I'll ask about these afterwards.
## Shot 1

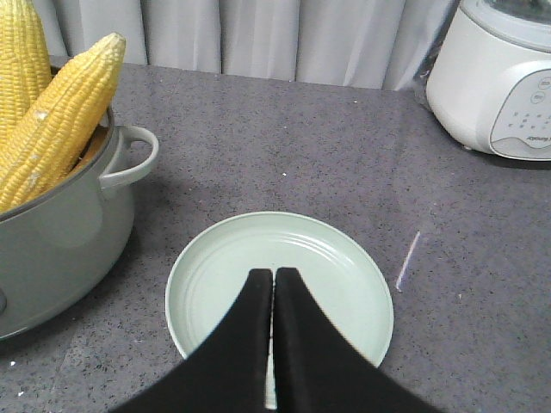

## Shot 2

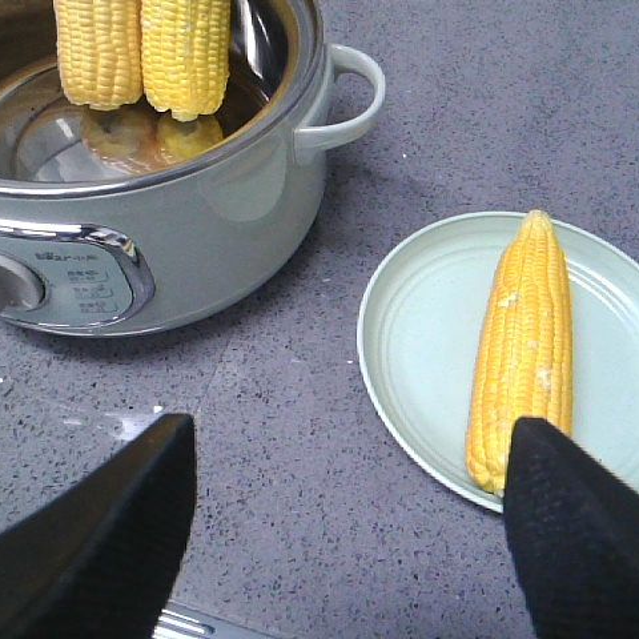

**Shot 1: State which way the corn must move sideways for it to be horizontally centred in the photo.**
right

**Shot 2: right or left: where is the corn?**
right

